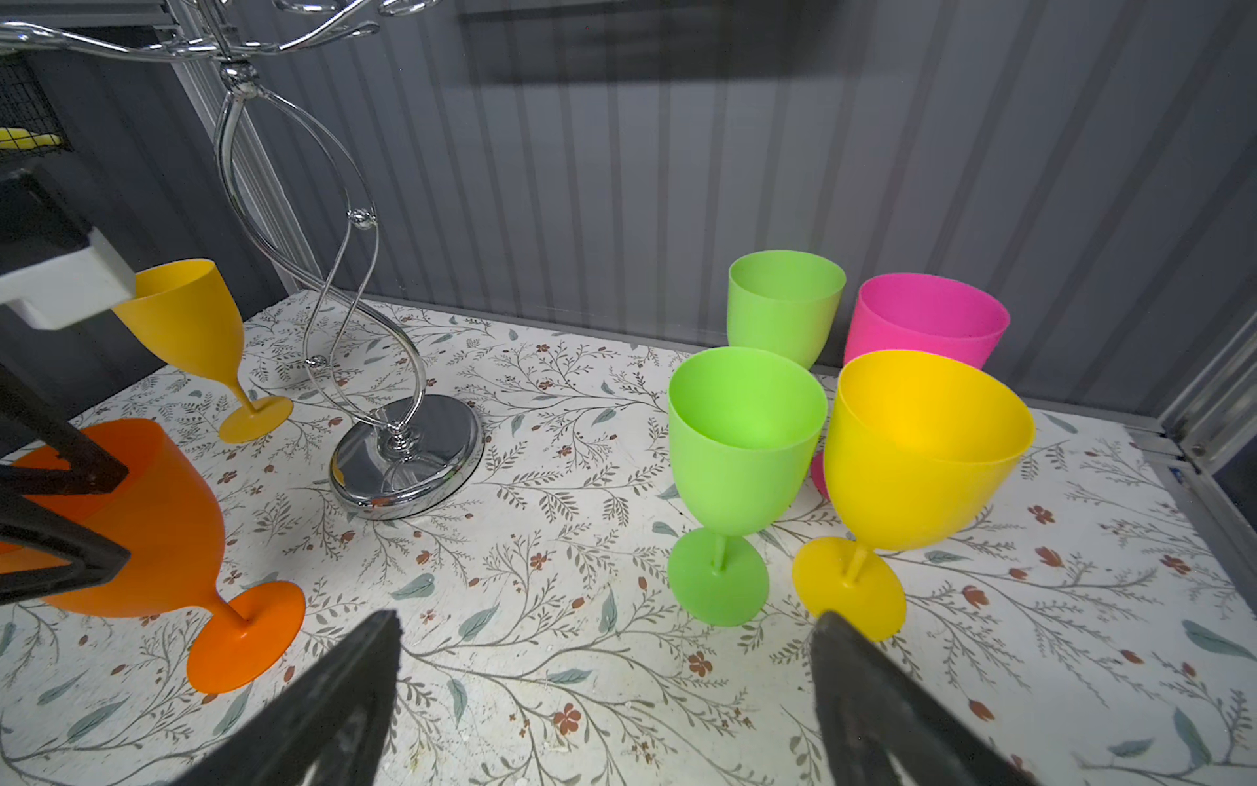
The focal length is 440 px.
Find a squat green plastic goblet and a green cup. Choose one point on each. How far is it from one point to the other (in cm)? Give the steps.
Squat green plastic goblet: pixel (748, 405), depth ~ 28.1 cm
Green cup: pixel (783, 285), depth ~ 37.6 cm
Offset across the image ~ 11.0 cm
Depth offset = 37.6 - 28.1 = 9.5 cm
Total distance = sqrt(offset across the image**2 + depth offset**2) = sqrt(11.0**2 + 9.5**2) = 14.5 cm
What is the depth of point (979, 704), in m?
0.265
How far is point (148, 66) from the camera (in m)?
0.582
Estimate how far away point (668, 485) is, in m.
0.404
